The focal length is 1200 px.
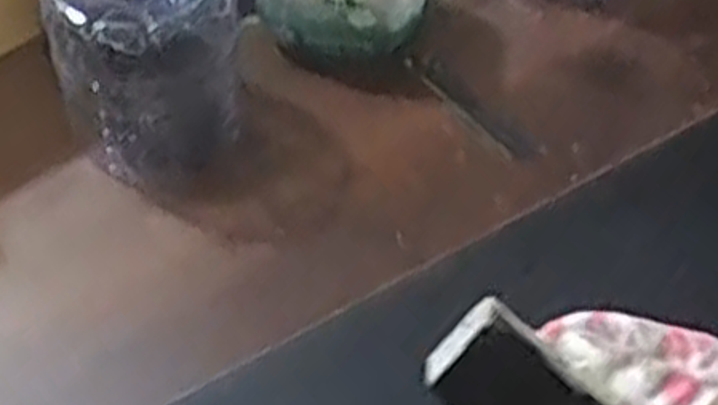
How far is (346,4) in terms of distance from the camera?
2.237 feet

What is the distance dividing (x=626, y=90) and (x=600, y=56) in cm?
2.5

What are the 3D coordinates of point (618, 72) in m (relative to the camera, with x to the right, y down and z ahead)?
(0.153, -0.077, 0.705)

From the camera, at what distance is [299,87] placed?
27.92 inches

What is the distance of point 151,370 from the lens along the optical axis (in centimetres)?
58.8

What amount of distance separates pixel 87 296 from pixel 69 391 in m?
0.05

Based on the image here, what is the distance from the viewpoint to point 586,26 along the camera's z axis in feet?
2.37

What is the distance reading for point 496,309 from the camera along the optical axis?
0.40 meters

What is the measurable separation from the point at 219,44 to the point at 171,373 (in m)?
0.18

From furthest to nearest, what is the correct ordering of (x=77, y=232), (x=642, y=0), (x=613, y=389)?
(x=642, y=0) → (x=77, y=232) → (x=613, y=389)

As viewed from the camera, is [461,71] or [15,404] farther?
[461,71]

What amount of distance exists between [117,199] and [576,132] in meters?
0.26

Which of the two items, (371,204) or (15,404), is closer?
(15,404)

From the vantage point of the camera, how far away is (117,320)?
23.80 inches

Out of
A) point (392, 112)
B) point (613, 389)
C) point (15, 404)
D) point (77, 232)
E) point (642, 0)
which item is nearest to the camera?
point (613, 389)

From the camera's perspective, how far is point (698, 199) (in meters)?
0.62

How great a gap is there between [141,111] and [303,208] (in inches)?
4.02

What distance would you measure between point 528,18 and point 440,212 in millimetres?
159

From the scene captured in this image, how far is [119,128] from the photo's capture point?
2.088 feet

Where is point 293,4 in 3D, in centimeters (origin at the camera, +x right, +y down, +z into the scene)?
(-3.8, -11.5, 69.3)

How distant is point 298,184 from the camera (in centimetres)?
67.1

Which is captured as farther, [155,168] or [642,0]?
[642,0]

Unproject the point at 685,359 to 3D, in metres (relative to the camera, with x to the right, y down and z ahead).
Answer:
(0.117, 0.056, 0.433)
